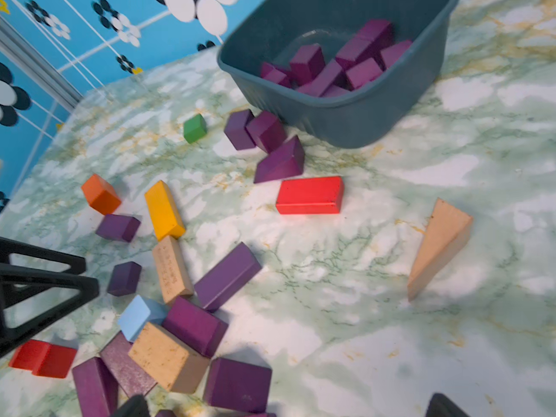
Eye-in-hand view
Operator: A mislabeled point sits on the tan wedge although it was supposed to mark the red block at (309, 195). Is the mistake an offset to the right or left?
Robot: right
Operator: Suppose the picture is rotated 180 degrees. Which side of the gripper would the tan wedge then be on, left or right?
Robot: left
Operator: Which side of the photo, bottom or top, should a crop start from so that the purple bricks disappears before the red block at (309, 195)?
Robot: bottom
